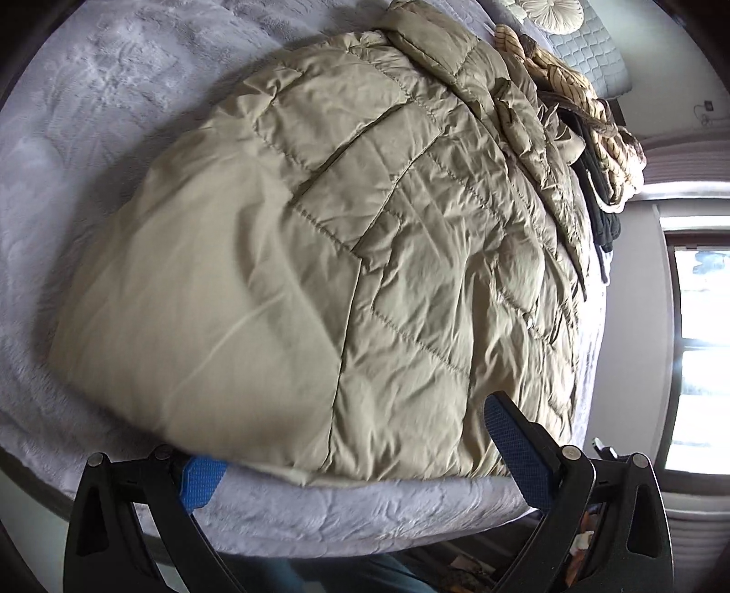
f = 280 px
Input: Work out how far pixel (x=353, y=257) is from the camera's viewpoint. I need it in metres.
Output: Roughly 0.13 m.
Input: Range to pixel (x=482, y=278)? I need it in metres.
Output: The camera is 0.19 m from pixel (x=482, y=278).
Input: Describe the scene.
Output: A beige quilted jacket is spread out on a bed with a light grey, textured cover. Other clothes or fabrics lie near its far end, and a bright window is on the right. Two black gripper fingers with blue pads reach in from the bottom.
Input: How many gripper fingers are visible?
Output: Two gripper fingers
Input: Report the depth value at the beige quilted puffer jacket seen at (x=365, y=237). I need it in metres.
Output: Maybe 0.13 m.
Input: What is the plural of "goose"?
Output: Geese
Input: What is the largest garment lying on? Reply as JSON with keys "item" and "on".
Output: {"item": "beige quilted jacket", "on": "bed with a light grey cover"}
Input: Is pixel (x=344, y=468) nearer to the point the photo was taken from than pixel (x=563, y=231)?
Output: yes
